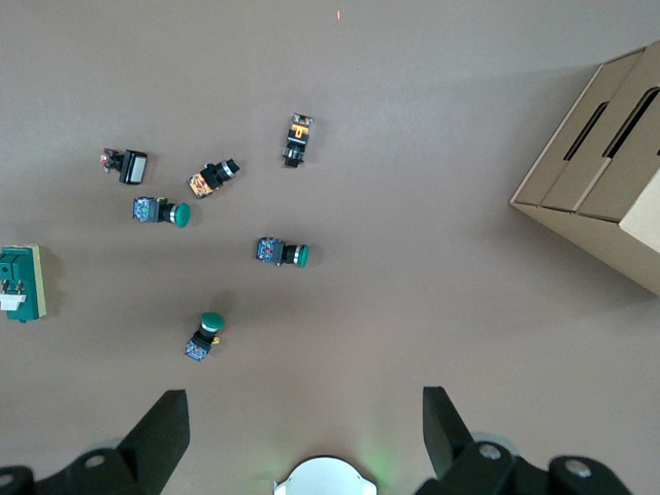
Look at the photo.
Query: In terms of distance from the camera, does the spot at (65, 473) exceed the spot at (393, 151)? Reply YES or NO.
Result: NO
Query: Quick sanity check: the spot at (384, 69) more than 0.8 m out from the camera? Reply YES or NO.
Result: NO
Query: Measure the straight-line distance from the spot at (220, 34) to the spot at (384, 69). A rough figure will do.
Result: 0.25 m
Query: i need the depth for the spot at (637, 104)
A rough figure will do.
Result: 0.46 m
Query: What's the length of the vector from the spot at (637, 104) to the spot at (393, 151)? A rough figure will do.
Result: 0.31 m
Query: From where this photo was taken, how far away is the spot at (479, 249)? A rough figure will do.
Result: 0.65 m
